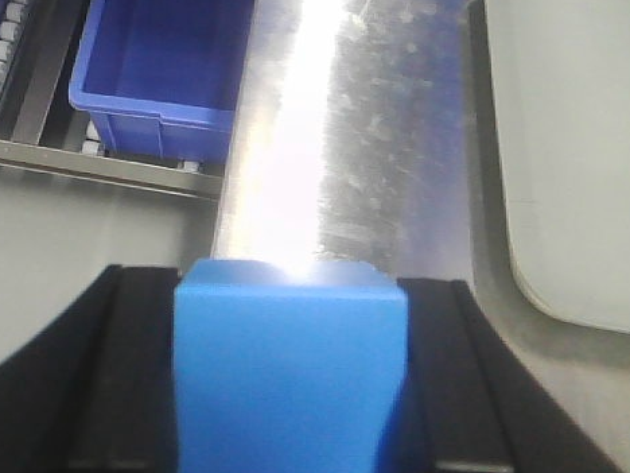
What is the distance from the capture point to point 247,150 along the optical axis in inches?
12.50

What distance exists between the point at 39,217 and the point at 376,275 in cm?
109.2

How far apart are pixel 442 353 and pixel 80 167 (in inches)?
35.72

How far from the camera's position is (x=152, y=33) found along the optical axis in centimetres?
100.3

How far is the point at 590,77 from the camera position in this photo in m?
0.363

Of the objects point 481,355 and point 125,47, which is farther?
point 125,47

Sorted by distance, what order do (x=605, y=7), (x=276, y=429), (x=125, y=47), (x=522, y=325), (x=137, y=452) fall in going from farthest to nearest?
(x=125, y=47) > (x=605, y=7) > (x=522, y=325) > (x=276, y=429) > (x=137, y=452)

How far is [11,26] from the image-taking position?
978 millimetres

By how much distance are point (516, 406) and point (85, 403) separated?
0.177 feet

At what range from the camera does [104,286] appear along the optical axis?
0.113 meters

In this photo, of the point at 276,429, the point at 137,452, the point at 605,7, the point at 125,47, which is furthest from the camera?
the point at 125,47

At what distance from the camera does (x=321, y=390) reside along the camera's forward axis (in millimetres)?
96

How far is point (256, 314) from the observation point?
0.304 feet

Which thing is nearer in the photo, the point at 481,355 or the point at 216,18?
the point at 481,355

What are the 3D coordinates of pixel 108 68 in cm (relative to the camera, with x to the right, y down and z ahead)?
(-28.1, -22.9, 88.1)

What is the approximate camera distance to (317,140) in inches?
12.93

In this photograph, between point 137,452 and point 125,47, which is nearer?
point 137,452

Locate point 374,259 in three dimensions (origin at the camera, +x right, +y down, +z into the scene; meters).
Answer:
(0.027, 0.010, 0.302)

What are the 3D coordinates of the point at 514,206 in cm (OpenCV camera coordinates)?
(9.2, -1.4, 31.7)

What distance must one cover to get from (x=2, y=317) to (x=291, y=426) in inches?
40.57

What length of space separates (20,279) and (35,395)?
1.053m

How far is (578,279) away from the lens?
0.309 meters

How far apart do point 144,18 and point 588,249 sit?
2.857 feet
